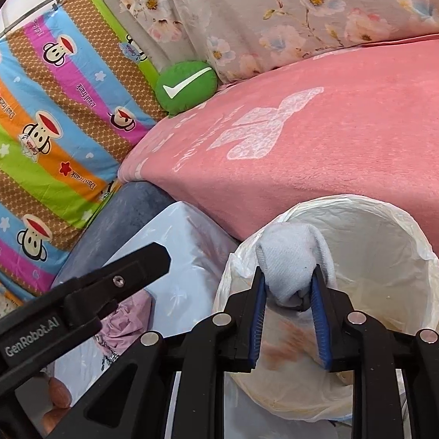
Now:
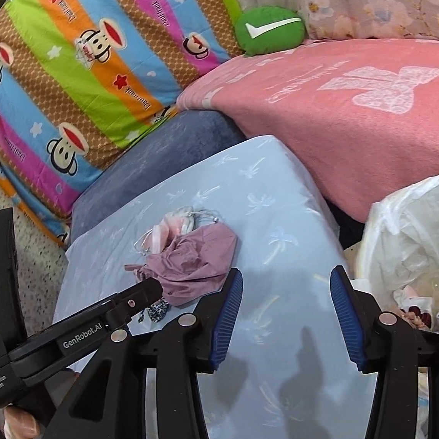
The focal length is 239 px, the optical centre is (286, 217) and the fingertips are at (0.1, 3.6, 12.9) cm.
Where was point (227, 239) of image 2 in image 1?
[143, 301]
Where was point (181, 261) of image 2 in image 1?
[118, 322]
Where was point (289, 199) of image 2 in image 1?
[184, 260]
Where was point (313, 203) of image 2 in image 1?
[202, 259]
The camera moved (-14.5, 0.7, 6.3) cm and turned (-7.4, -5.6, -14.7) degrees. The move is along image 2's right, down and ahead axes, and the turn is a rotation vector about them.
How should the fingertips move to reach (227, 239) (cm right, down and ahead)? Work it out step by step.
Match in image 1: (143, 301)
Lens distortion: too large to triangulate
Depth ≈ 28.3 cm
Right of the camera = (x − centre x) × depth / focal length = (227 − 286) × 28.3 / 239 = -7.0 cm
Down from the camera = (y − centre y) × depth / focal length = (239 − 217) × 28.3 / 239 = 2.6 cm
From the fingertips = (right, down, depth) − fingertips = (-7.0, 2.6, 28.3) − (0.1, 3.6, 12.9) = (-7.1, -1.0, 15.4) cm
Between the fingers? no
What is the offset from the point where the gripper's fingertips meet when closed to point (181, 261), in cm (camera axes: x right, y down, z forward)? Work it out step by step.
Match in image 1: (118, 322)
Lens distortion: too large to triangulate
Depth ≈ 26.8 cm
Right of the camera ≈ -12.8 cm
Down from the camera ≈ 5.4 cm
From the fingertips = (right, down, depth) − fingertips = (-12.8, 5.4, 26.8) − (0.1, 3.6, 12.9) = (-12.9, 1.8, 13.9) cm
Between the fingers? no
